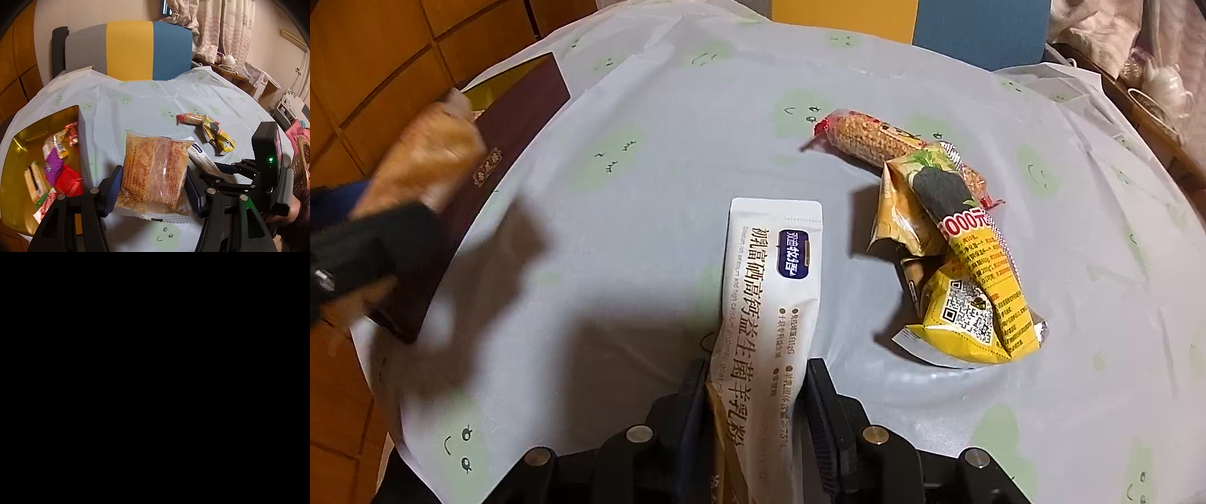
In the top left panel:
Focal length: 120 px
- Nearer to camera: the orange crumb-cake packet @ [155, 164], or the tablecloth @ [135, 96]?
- That's the orange crumb-cake packet.
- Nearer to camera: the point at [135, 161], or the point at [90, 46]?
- That's the point at [135, 161].
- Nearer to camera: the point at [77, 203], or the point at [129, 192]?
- That's the point at [77, 203].
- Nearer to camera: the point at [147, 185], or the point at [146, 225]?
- That's the point at [147, 185].
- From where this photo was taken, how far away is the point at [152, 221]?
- Close to 15.1 cm.
